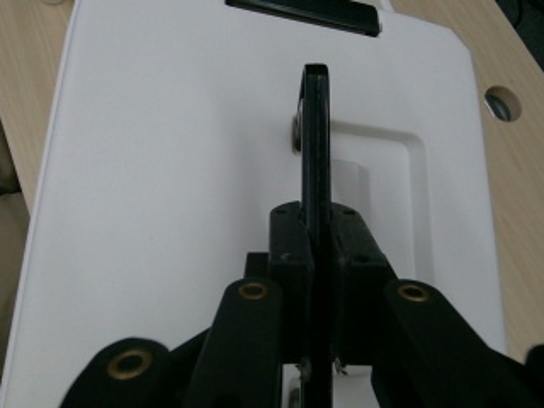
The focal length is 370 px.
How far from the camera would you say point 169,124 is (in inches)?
5.22

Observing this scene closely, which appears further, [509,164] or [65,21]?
[509,164]

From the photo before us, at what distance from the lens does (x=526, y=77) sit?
45.9cm

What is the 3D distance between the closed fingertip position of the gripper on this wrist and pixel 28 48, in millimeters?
390

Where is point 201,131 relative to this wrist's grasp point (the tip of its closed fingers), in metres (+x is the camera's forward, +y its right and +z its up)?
(0.023, -0.035, 0.035)

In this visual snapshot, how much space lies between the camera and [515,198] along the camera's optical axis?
1.326ft

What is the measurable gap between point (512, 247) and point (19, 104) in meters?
0.514

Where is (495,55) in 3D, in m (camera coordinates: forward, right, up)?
(0.461, 0.282, 0.188)

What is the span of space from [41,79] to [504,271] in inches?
19.72

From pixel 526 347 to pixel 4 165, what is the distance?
0.615m

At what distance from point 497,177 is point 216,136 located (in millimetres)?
385

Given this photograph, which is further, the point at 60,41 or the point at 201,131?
the point at 60,41

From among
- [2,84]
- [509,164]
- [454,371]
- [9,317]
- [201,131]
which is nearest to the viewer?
[454,371]

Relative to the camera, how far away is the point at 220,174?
130mm

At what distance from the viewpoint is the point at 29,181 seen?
0.329m

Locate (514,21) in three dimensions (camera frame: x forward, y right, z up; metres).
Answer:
(1.467, 0.973, 0.735)

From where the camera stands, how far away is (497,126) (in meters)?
0.428

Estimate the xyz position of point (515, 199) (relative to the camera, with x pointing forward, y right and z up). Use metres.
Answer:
(0.404, 0.270, 0.005)

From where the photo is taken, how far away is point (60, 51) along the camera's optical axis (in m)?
0.368

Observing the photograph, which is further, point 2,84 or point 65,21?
point 65,21

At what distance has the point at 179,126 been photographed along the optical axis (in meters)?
0.133

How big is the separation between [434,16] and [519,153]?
0.658ft

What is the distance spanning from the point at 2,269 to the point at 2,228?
49 mm

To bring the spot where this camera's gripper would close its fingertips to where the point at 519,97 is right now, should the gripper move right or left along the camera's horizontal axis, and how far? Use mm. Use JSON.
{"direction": "right", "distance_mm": 293}

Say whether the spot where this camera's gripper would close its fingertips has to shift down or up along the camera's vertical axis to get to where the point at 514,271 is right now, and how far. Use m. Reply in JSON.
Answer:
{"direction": "down", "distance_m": 0.061}

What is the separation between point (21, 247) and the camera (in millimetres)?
399

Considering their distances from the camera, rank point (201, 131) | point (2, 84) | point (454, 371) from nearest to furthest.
point (454, 371) < point (201, 131) < point (2, 84)
